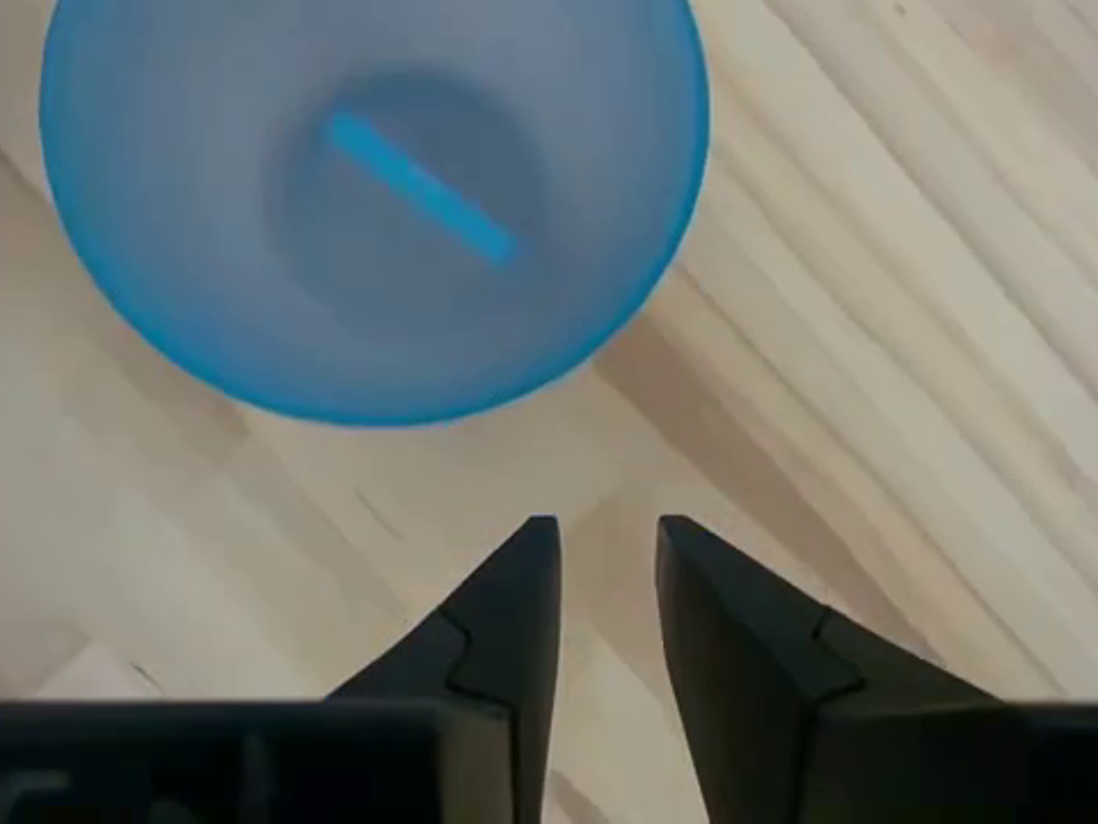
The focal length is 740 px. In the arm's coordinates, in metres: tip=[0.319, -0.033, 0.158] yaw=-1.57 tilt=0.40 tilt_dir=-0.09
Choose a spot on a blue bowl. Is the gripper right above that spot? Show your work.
Blue bowl: at (378, 181)
Spot straight below the gripper: (560, 483)
Offset right in the picture ≈ -0.064 m
Offset up in the picture ≈ 0.106 m
Picture right, in the arm's axes = (cos(yaw), sin(yaw)) = (cos(-1.57), sin(-1.57)) = (0.001, -1.000)
Picture up, in the arm's axes = (-sin(yaw), cos(yaw)) = (1.000, 0.001)
Move = offset right × picture right + offset up × picture up = -0.064 × (0.001, -1.000) + 0.106 × (1.000, 0.001) = (0.106, 0.064) m
Target = tip + move = (0.319, -0.033) + (0.106, 0.064) = (0.425, 0.031) m
Length of the move = √(0.106² + 0.064²) = 0.124 m
Lined up (within 0.02 m)? 0.124 ≥ 0.02, so no
